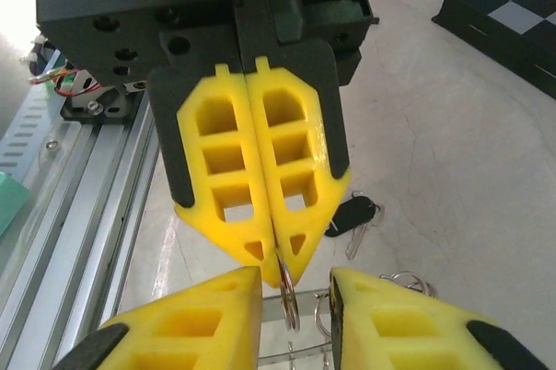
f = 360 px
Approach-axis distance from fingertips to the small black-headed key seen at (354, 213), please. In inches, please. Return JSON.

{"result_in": 6.6}

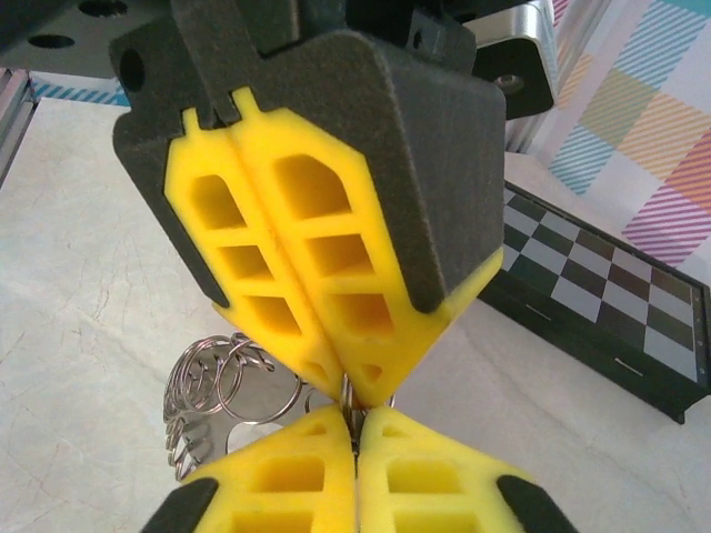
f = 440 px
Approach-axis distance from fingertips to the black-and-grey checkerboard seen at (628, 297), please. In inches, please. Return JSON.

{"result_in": 10.9}

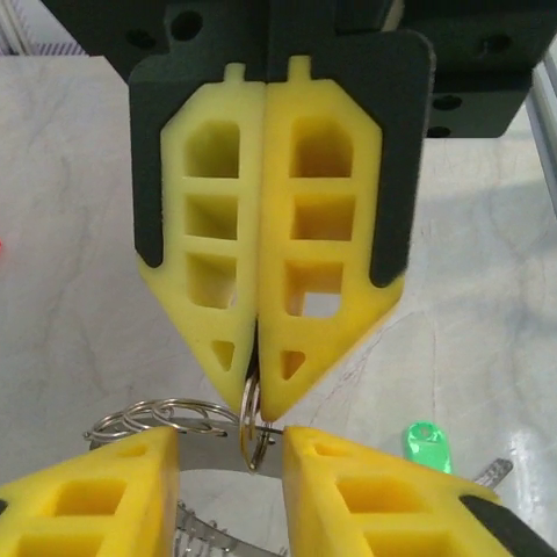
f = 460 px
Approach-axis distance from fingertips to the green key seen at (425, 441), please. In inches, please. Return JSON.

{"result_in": 4.6}

